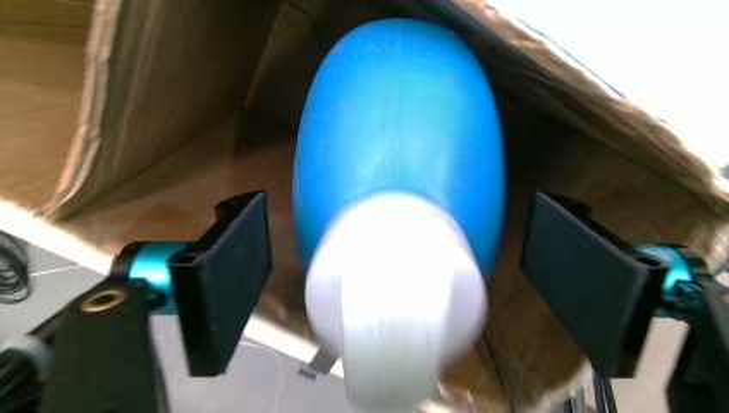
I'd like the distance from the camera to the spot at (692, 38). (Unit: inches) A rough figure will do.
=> 9 in from the camera.
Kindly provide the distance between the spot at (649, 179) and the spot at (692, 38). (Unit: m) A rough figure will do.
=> I get 0.17 m.
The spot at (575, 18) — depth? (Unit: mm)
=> Approximately 218 mm.
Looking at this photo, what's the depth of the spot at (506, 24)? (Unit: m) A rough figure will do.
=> Approximately 0.08 m.
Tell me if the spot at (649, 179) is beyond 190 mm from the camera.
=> No
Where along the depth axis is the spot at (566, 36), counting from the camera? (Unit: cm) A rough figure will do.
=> It's 22 cm away.
